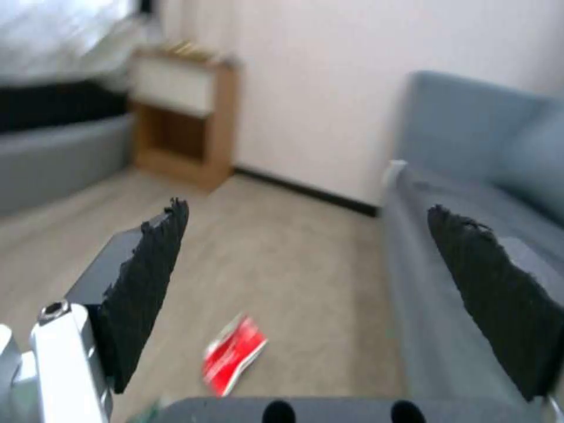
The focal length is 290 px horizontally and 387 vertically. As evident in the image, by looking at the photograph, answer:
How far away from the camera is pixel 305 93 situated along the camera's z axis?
56.74 inches

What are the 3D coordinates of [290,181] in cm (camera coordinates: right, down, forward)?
(4.0, -12.8, 156.1)

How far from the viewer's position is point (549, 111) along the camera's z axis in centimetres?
110.1

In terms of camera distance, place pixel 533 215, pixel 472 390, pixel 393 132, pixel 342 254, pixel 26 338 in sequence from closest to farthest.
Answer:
pixel 472 390
pixel 26 338
pixel 533 215
pixel 342 254
pixel 393 132

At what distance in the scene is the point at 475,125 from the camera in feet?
3.818

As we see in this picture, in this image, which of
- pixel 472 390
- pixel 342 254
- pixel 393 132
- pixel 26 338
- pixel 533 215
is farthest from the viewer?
pixel 393 132

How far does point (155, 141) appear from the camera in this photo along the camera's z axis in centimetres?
146.6

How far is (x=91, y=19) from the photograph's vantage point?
3.181 ft

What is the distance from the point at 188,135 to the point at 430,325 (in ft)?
4.568

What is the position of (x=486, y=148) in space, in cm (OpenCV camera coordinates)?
(82.8, -19.5, 116.0)

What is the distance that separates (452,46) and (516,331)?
1.476 metres

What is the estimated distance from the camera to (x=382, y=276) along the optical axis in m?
1.057

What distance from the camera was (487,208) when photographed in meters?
0.731

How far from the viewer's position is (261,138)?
5.050 ft

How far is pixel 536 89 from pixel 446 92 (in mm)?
407

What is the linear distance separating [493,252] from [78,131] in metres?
1.290

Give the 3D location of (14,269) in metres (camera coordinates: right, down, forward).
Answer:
(-0.688, 0.109, 0.726)

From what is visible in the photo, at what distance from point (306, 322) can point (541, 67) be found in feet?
4.267

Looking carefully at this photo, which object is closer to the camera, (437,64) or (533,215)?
(533,215)

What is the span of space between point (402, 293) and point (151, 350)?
61.5cm

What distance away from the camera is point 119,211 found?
1.054 meters

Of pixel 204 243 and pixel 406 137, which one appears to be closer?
pixel 204 243

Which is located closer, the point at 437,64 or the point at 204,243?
the point at 204,243
